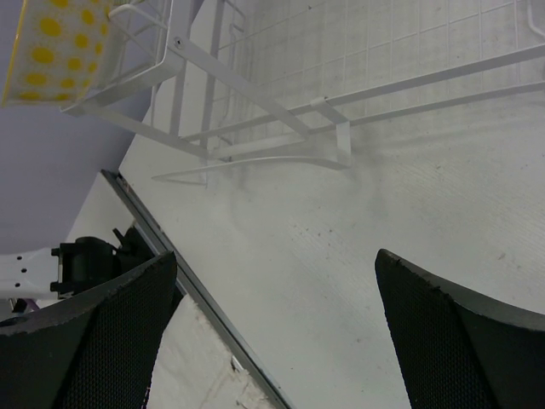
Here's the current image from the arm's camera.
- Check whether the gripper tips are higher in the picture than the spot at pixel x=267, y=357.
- Yes.
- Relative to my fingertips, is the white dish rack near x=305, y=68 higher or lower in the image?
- The white dish rack near x=305, y=68 is higher in the image.
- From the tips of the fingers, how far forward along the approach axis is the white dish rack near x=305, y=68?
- Around 35.7 centimeters to go.
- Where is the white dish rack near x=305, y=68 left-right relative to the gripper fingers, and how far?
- Best guess: 3.6 centimeters right.
